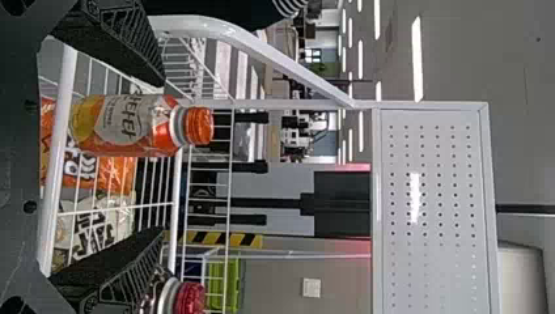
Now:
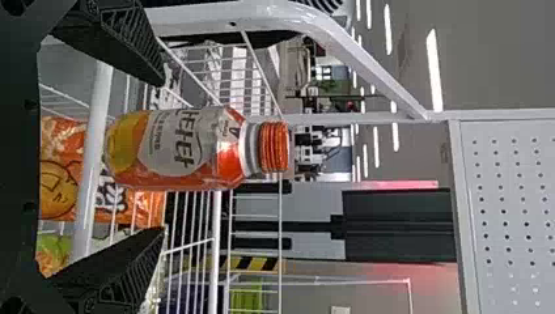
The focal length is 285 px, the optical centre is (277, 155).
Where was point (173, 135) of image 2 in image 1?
[120, 114]
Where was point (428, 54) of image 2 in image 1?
[412, 40]
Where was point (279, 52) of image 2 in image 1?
[267, 35]
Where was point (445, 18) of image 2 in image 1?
[430, 6]
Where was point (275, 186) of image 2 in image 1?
[254, 166]
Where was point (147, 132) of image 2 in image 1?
[101, 112]
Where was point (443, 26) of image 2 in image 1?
[428, 14]
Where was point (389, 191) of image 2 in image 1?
[356, 172]
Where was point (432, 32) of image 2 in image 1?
[417, 19]
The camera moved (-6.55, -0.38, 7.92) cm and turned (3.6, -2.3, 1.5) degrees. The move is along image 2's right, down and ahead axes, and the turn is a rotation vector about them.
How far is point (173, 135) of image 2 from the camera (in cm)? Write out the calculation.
Same point in image 1: (120, 114)
Lens distortion: small
Without the rotation = (120, 114) rotated by (-3.6, 2.3, -1.5) degrees = (135, 137)
Parallax in x = 135 - 173 = -38 px
Pixels from centre = 135 - 277 = -142 px
Depth = (focal length × move right - pixels from centre × move ahead) / parallax = (285 × (-6.55) - (-142) × 7.92) / (-38) = (-1866.75 - (-1124.64)) / (-38) = -742.11 / (-38) = 19.5 cm
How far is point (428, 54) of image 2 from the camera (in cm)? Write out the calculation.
Same point in image 1: (412, 40)
Lens distortion: small
Without the rotation = (412, 40) rotated by (-3.6, 2.3, -1.5) degrees = (420, 55)
Parallax in x = 420 - 428 = -8 px, too small to triangulate
Depth ≈ 407.0 cm
